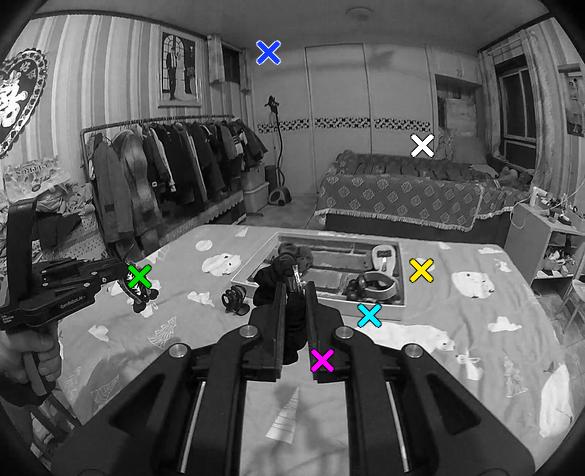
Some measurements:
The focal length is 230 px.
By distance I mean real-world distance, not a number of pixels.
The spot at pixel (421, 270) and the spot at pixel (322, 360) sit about 47.3 centimetres from each other.
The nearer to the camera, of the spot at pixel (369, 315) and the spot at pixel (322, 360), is the spot at pixel (322, 360).
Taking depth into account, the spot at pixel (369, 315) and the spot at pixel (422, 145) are 347.2 centimetres apart.
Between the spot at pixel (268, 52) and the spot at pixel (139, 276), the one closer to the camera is the spot at pixel (139, 276).
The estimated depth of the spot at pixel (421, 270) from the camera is 44.4 centimetres.
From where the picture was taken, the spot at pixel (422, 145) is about 286.4 centimetres away.
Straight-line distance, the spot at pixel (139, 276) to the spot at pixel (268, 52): 404.8 centimetres.
